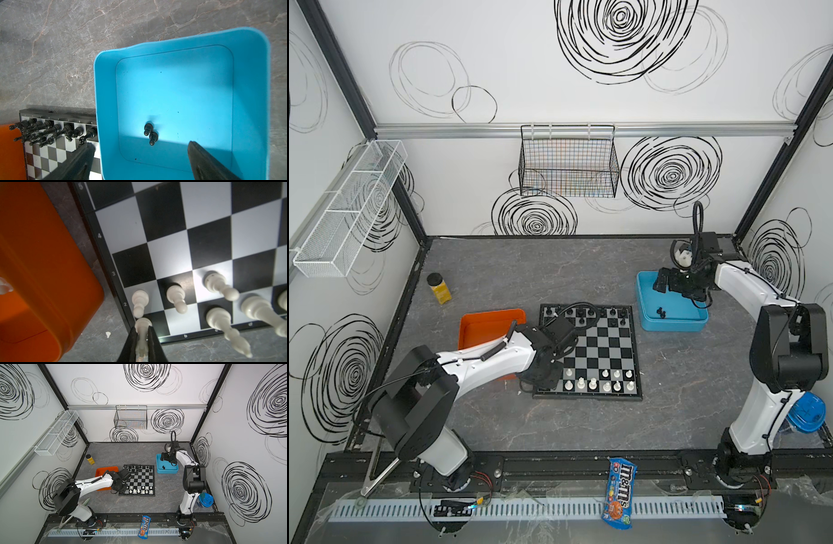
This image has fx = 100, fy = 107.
<question>Give the fingertip-relative position of the blue plastic tray seen at (251, 93), gripper frame.</question>
<answer>Right 117 millimetres, then up 38 millimetres, then forward 28 millimetres</answer>
